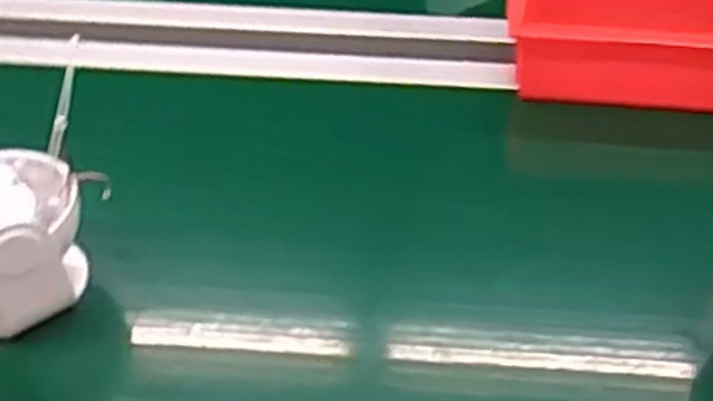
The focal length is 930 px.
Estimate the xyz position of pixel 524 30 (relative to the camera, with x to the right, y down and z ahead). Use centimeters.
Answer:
(14.2, -14.4, 77.6)

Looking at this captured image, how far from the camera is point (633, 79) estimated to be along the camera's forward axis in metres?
0.78

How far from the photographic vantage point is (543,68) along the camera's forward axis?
2.565ft

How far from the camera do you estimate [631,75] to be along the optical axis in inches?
30.66

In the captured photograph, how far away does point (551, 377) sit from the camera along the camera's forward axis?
1.955 feet

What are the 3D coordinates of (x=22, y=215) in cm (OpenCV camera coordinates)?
(-21.4, 1.1, 65.4)

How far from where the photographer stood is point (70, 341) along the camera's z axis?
694mm

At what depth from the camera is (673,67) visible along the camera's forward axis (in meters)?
0.77

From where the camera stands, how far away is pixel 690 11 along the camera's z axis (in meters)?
0.84

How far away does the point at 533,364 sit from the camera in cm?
59.4

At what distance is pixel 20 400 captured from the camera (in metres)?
0.69

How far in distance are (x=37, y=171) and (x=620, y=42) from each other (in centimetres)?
45.8

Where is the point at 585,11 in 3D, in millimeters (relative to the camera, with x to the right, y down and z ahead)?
(215, -179, 858)

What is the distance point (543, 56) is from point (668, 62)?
10.8 cm

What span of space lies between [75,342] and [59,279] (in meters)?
0.07
